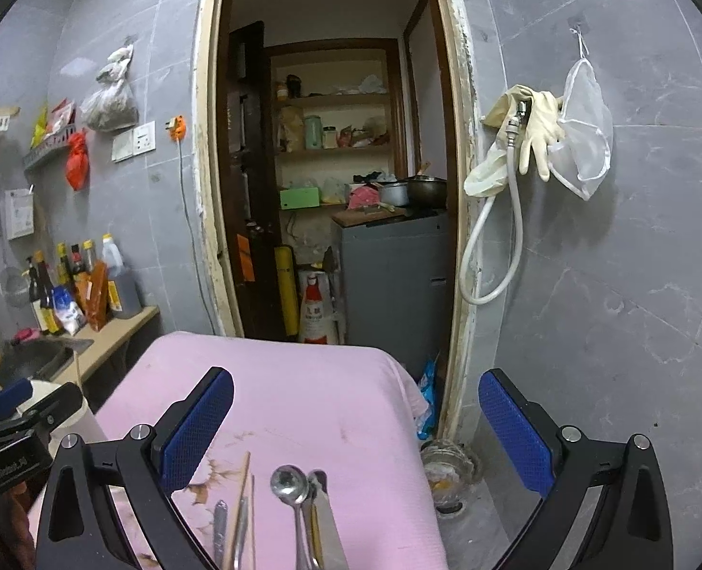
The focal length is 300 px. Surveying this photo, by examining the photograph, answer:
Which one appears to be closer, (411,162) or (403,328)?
(403,328)

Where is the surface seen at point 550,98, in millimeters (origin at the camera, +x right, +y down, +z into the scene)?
(404, -378, 400)

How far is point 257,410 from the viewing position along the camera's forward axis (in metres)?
0.378

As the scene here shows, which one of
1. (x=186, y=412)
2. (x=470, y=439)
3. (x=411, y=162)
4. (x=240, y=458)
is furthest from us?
(x=411, y=162)

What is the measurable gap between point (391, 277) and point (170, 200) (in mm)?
853

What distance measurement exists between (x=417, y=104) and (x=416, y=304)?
123.2 centimetres

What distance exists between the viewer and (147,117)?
585 mm

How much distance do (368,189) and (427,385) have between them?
1.192 meters

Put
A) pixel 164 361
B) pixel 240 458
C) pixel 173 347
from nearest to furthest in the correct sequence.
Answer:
1. pixel 240 458
2. pixel 164 361
3. pixel 173 347

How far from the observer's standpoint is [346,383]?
432 millimetres

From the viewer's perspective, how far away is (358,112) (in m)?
1.819

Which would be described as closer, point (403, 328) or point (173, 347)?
point (173, 347)

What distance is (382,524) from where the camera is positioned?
0.211 m

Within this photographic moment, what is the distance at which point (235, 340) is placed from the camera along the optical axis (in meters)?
0.555

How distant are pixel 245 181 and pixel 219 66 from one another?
2.618 feet

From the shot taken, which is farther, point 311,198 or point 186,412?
point 311,198

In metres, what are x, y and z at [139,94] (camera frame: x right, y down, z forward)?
(-0.619, -0.557, 0.552)

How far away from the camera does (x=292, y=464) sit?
0.292 meters

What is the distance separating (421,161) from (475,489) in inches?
67.88

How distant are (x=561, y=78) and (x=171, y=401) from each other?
0.957m

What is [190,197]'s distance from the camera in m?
0.687

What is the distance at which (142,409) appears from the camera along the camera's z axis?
352 millimetres

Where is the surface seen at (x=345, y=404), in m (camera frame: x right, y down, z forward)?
(-0.007, 0.167, 0.388)
